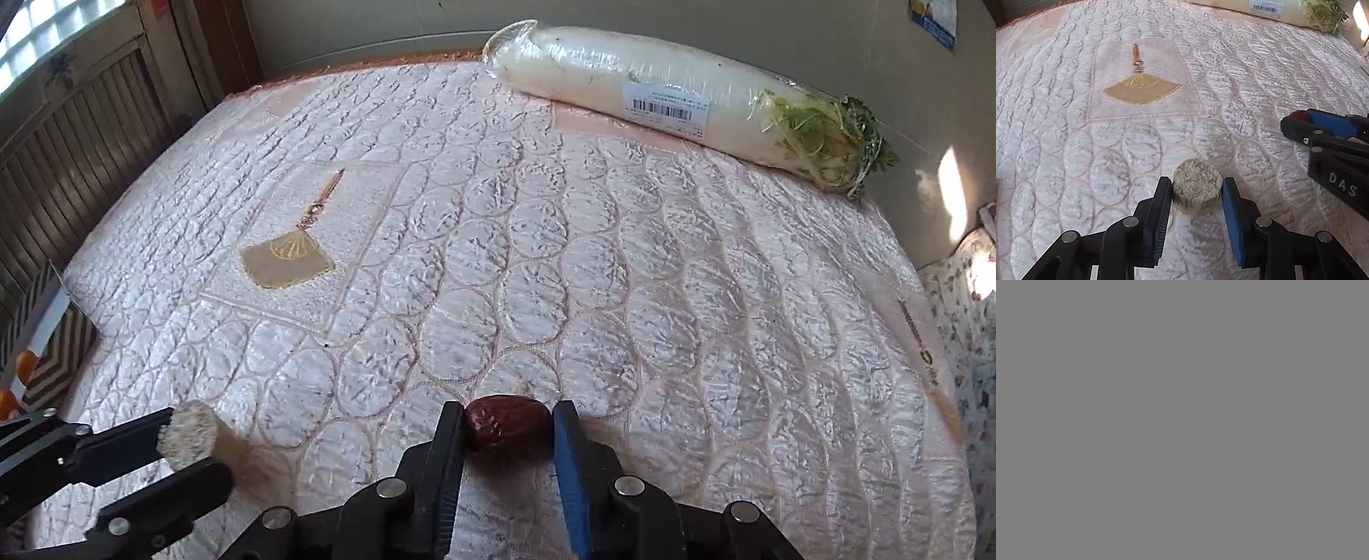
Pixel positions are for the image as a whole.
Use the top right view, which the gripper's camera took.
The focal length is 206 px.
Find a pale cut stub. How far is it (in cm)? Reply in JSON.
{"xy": [1197, 190], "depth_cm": 11.2}
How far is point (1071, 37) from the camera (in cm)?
24.3
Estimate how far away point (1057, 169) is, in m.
0.137
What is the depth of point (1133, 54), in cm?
22.2
